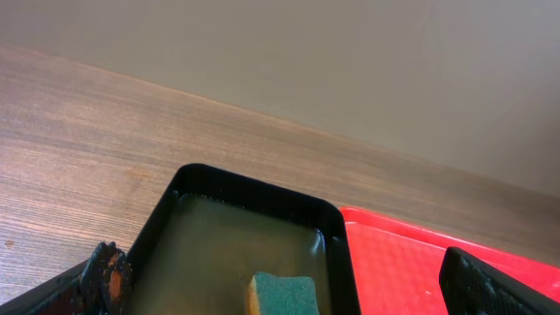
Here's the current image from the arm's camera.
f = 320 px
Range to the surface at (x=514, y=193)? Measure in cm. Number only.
69.9
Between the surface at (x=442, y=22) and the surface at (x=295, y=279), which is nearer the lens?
surface at (x=295, y=279)
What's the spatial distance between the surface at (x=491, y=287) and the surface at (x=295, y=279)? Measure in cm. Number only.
21.3
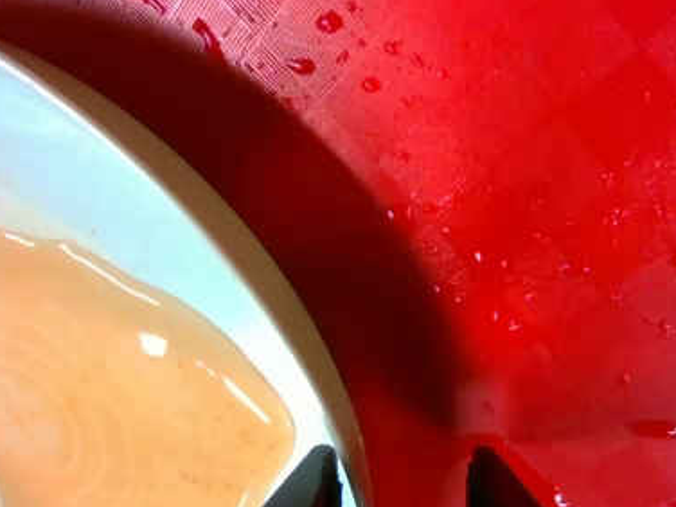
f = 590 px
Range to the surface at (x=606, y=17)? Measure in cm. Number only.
7.2
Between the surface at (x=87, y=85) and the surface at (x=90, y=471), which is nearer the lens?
surface at (x=87, y=85)
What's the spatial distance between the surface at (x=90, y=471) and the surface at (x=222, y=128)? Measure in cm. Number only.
8.2
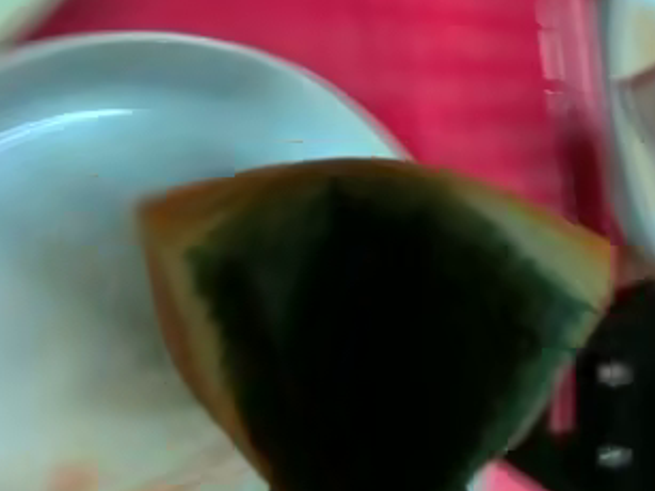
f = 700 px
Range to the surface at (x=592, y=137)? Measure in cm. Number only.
28.0
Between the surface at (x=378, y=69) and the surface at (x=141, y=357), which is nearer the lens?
surface at (x=141, y=357)
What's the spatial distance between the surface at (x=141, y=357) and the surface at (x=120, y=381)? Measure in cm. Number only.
0.7
